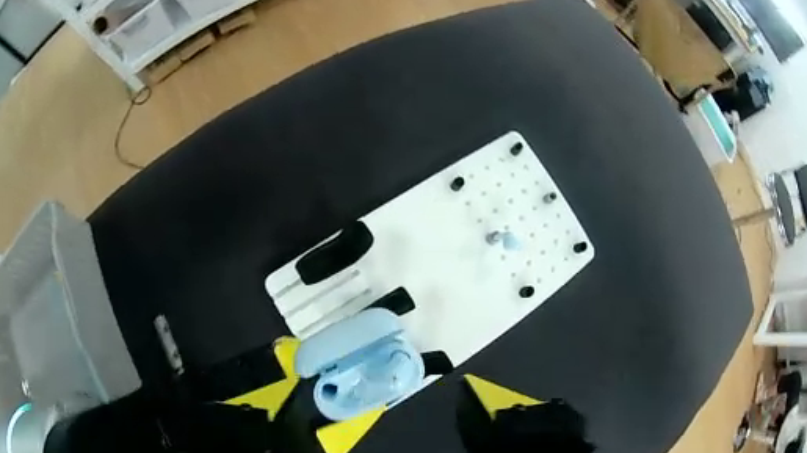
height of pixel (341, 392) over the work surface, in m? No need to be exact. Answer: It's 0.15 meters up.
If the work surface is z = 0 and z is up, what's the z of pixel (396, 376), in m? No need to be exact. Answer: It's 0.16 meters up.
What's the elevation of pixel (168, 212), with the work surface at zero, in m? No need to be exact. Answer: Its height is 0.00 meters.
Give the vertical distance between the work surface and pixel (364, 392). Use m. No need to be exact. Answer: It's 0.16 meters up.
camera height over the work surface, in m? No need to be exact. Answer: The camera is at 0.30 meters.
